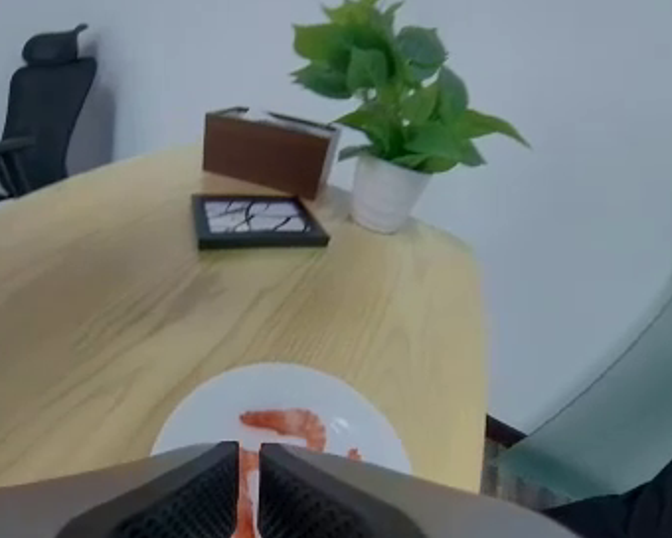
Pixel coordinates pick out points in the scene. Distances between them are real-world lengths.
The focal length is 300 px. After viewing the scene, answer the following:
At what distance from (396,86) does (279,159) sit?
0.19 meters

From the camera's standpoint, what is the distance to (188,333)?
211 mm

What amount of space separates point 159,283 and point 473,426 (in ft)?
0.99

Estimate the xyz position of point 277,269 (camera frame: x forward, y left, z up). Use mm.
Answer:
(309, 60, 0)

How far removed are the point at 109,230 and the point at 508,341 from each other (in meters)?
1.00

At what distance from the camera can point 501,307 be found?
826mm

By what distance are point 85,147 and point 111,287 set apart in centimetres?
146.9

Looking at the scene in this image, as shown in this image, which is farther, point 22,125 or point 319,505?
point 22,125

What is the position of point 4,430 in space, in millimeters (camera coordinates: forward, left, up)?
(96, 203, -100)

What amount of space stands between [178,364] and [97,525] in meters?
0.17

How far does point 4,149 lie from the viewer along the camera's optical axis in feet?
1.68

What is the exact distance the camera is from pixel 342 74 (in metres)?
0.34

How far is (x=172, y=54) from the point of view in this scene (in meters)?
0.80

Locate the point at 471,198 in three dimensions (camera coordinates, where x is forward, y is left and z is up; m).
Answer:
(0.749, -0.340, 0.175)

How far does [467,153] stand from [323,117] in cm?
50.2

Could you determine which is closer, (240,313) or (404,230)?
(240,313)

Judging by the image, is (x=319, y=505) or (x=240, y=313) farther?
(x=240, y=313)

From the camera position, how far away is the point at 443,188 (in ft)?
2.50

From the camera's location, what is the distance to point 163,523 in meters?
0.05

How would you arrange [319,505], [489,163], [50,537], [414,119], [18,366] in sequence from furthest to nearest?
[489,163]
[414,119]
[18,366]
[319,505]
[50,537]

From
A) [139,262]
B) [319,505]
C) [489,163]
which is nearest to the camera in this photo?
[319,505]

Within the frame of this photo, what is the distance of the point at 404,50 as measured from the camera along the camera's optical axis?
12.84 inches

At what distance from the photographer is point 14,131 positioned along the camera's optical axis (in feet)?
2.29
